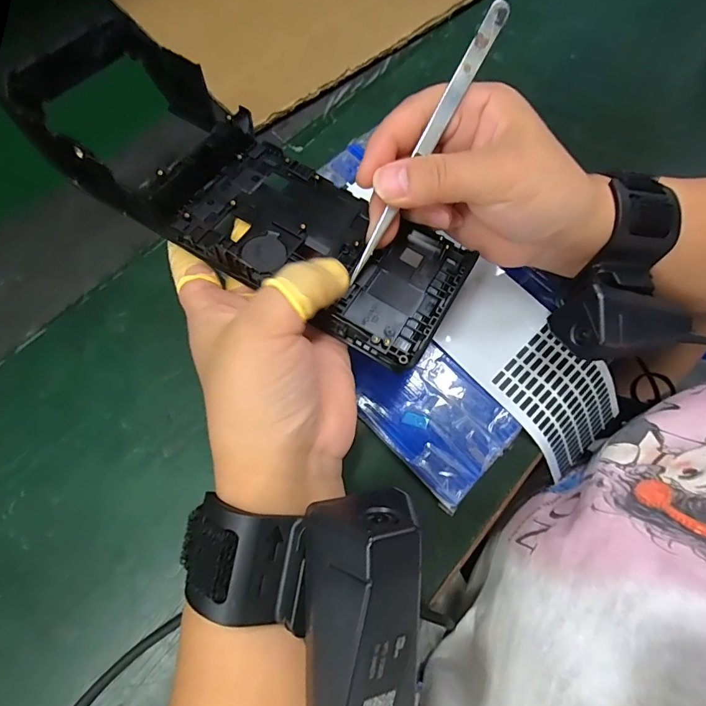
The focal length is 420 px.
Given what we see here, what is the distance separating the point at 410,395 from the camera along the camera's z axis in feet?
0.79

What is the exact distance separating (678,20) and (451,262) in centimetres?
37.2

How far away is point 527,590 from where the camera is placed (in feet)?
0.58

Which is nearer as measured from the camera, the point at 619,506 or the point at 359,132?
the point at 619,506

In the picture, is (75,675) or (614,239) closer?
(614,239)

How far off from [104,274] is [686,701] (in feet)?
1.09

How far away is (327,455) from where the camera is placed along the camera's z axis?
169 mm

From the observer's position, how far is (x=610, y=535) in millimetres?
161

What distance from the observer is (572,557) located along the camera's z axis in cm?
16.6

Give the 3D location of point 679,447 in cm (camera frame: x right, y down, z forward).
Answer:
(15.4, 4.4, 19.0)

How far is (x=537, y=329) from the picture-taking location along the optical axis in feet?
0.81

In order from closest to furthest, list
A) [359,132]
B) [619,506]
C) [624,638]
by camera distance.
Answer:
1. [624,638]
2. [619,506]
3. [359,132]

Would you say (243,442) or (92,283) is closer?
(243,442)

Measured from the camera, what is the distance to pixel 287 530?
15.0 centimetres

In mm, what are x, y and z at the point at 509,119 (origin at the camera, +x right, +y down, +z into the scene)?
(68, -101, 173)

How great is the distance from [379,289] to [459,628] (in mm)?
188

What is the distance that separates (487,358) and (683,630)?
146mm

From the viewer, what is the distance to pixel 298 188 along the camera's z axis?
22.4 cm

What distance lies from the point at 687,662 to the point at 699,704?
1.0 centimetres

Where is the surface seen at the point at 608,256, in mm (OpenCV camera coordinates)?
(128, -49, 201)

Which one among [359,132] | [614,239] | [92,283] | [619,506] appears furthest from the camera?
[359,132]

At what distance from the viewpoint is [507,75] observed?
336 millimetres

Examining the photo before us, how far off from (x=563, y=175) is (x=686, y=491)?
14.3cm
